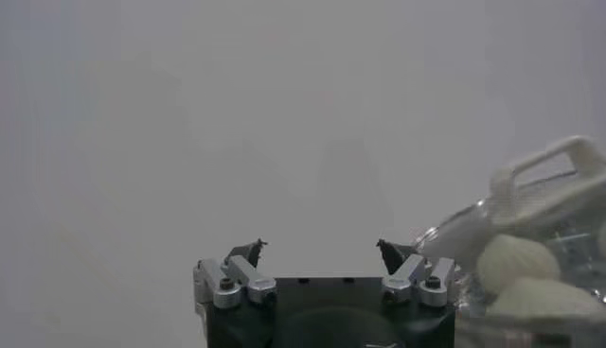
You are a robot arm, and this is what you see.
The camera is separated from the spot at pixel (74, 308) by 432 mm.
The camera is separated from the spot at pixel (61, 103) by 440 mm.
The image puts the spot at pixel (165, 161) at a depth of 454 mm.
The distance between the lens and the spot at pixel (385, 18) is 506 mm.
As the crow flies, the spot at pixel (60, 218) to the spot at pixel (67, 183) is 50 mm.
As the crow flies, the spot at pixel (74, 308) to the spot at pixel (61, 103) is 291 mm.
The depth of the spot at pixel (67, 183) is 437 mm.
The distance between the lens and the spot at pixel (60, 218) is 435 mm.
